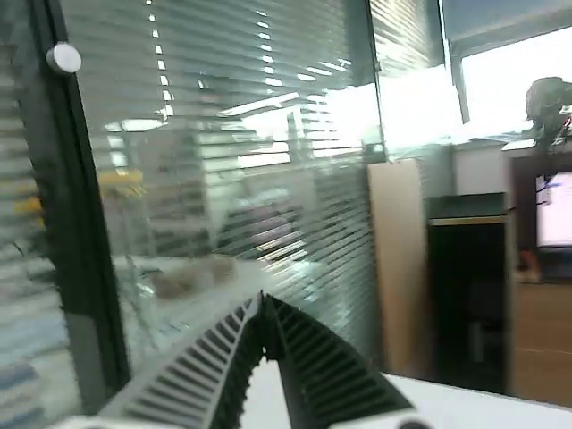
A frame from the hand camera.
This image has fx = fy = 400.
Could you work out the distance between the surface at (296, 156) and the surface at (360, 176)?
0.8 ft
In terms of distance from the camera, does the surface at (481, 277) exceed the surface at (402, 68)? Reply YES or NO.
YES
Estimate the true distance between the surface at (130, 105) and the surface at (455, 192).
4.9 ft
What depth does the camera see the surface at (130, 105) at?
1.7 ft
